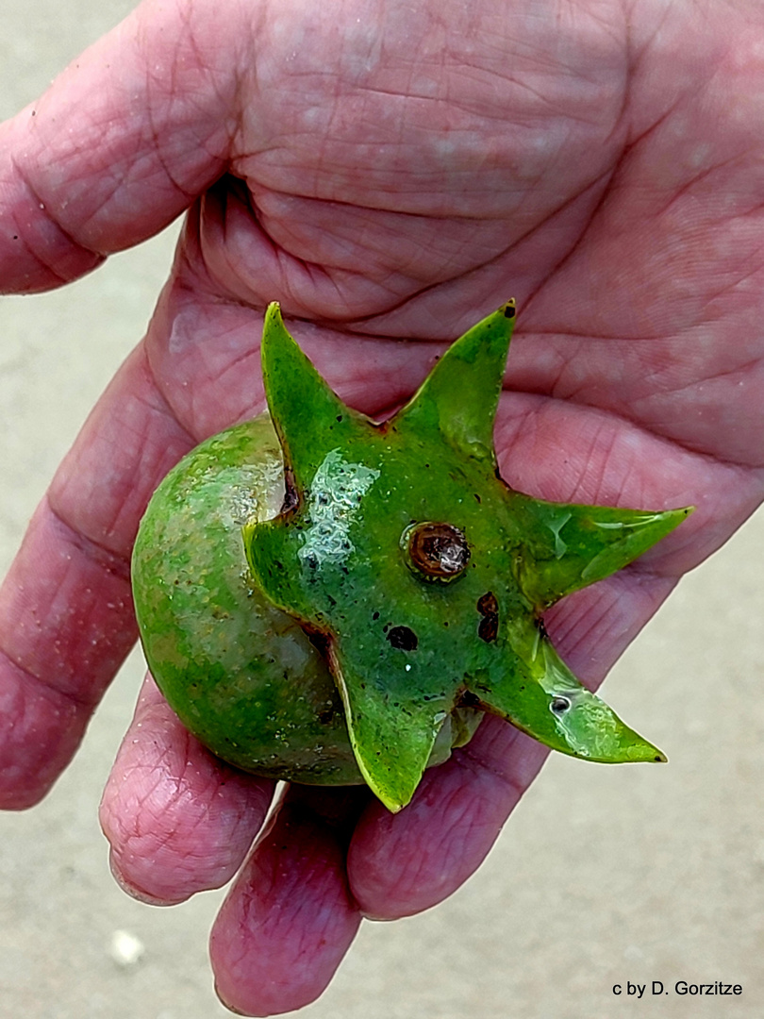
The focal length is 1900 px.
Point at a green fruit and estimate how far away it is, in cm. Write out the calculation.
Position in the image: (373, 583)
Edges: (132, 567), (671, 530)
Apparent size = sqrt((671 - 132)^2 + (567 - 530)^2) = 540 px
Real size: about 7.7 cm
Depth = focal length * real size / apparent size = 1900 * 7.7 / 540 = 27.1 cm
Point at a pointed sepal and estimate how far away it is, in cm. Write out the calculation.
Position in the image: (562, 709)
Edges: (506, 672), (664, 760)
Apparent size = sqrt((664 - 506)^2 + (760 - 672)^2) = 181 px
Real size: about 2.6 cm
Depth = focal length * real size / apparent size = 1900 * 2.6 / 181 = 27.3 cm
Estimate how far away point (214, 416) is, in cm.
32.7
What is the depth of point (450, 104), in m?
0.299
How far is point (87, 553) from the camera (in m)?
0.340
